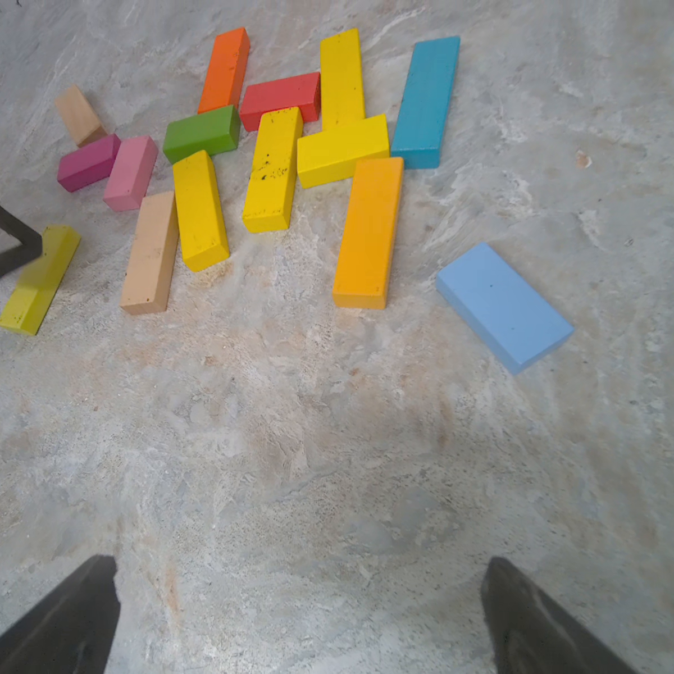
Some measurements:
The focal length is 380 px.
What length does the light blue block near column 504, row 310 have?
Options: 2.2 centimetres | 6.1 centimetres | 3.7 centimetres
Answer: 6.1 centimetres
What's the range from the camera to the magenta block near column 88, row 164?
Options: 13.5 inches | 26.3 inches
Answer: 13.5 inches
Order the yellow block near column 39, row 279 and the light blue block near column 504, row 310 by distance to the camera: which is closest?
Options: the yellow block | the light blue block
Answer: the light blue block
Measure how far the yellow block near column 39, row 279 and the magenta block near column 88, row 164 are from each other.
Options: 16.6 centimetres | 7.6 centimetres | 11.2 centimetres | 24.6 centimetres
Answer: 11.2 centimetres
